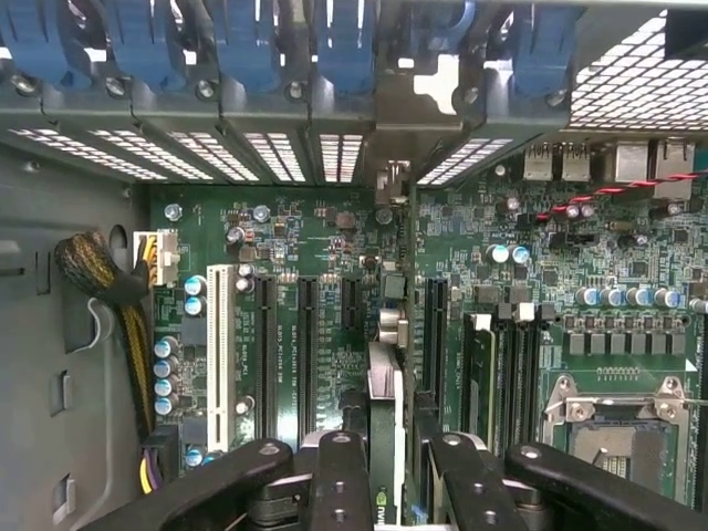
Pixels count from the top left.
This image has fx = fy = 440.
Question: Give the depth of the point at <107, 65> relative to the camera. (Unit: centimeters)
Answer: 9.6 cm

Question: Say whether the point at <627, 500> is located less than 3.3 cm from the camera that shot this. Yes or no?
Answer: No

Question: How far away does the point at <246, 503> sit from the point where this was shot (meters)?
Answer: 0.090 m

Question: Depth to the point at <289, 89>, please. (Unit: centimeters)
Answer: 9.9 cm

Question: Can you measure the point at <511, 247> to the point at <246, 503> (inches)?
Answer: 6.6 in

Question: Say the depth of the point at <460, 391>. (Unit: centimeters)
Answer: 21.3 cm

